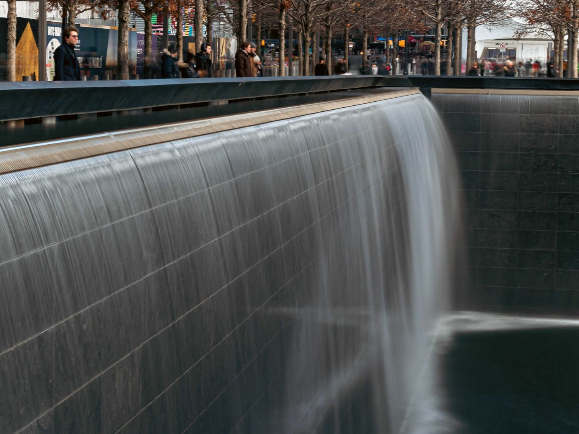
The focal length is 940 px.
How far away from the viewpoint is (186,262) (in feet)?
16.0

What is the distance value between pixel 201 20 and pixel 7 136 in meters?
23.0

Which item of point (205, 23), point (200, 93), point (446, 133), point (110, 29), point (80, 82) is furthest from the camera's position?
point (205, 23)

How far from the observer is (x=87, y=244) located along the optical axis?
149 inches

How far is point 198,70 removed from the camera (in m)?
16.4

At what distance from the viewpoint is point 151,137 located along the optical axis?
4.79 metres

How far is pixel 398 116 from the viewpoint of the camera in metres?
12.1

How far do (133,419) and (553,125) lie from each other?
1356cm

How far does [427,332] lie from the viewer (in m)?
14.8

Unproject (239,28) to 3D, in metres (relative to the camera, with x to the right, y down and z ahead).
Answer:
(-1.26, -4.79, 23.99)

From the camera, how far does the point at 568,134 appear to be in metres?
16.4

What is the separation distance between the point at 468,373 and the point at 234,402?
31.1ft

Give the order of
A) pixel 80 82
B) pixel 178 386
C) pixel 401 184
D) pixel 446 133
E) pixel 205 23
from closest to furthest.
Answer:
pixel 178 386, pixel 80 82, pixel 401 184, pixel 446 133, pixel 205 23

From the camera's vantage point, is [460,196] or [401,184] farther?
[460,196]

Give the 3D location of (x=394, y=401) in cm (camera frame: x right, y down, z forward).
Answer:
(131, 232, 1182)

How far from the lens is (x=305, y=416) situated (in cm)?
744

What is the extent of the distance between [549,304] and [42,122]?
44.1 feet

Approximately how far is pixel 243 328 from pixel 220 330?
0.47m

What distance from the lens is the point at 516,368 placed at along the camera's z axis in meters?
14.8

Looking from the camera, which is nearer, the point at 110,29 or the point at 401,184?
the point at 401,184

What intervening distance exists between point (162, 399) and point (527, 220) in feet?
43.4

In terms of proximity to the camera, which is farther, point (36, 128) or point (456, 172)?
point (456, 172)

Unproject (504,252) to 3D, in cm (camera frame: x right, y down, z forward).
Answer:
(388, 64, 1701)
